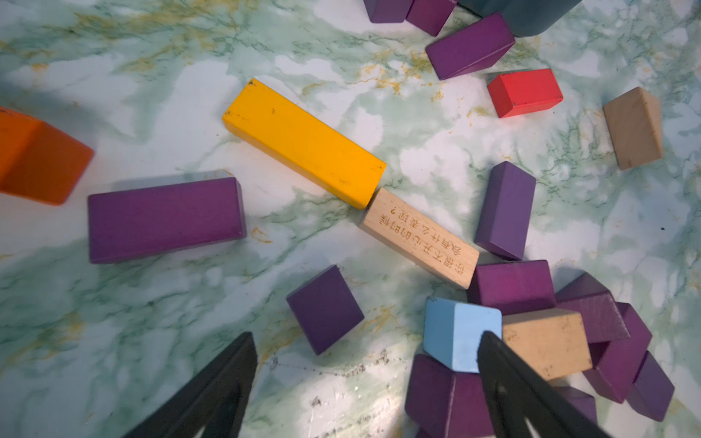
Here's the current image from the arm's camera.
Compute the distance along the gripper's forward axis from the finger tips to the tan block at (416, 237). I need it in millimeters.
approx. 62 mm
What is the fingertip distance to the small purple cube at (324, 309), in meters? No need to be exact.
approx. 0.04 m
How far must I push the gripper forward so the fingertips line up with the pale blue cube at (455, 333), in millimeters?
approx. 21 mm
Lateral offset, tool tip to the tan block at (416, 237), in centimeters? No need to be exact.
right: 3 cm
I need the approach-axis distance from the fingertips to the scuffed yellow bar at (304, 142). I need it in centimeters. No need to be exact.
approx. 8 cm
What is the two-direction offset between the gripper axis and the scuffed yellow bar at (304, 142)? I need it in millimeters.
left: 33 mm / up: 55 mm
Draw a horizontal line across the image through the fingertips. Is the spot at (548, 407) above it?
no
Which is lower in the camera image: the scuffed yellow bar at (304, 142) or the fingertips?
the fingertips
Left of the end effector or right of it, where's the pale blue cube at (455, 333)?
right
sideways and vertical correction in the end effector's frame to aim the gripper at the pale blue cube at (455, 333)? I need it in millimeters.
right: 47 mm / down: 23 mm
